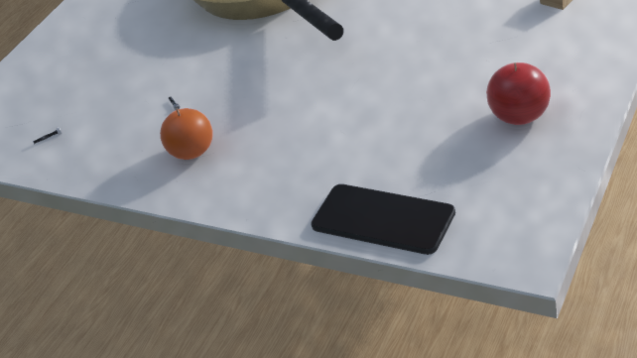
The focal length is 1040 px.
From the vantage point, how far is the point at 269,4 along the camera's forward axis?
142.0cm

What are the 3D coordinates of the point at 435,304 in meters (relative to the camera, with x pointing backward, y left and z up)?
(-1.848, -0.207, -0.224)

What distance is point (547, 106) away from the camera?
115.1 cm

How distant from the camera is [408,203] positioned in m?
1.105

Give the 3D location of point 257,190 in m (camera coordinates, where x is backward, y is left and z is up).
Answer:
(-1.184, 0.069, -0.013)

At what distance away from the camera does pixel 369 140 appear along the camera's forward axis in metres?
1.207

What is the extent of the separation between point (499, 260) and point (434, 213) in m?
0.092

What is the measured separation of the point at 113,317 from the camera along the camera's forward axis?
1.994 meters

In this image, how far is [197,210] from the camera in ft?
3.873

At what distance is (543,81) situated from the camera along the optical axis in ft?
3.728

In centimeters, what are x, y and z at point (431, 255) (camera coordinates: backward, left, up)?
(-105.6, -11.5, -7.8)

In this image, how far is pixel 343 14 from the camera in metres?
1.412

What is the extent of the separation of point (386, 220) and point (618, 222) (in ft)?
3.074

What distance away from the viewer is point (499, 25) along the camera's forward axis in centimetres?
131.9
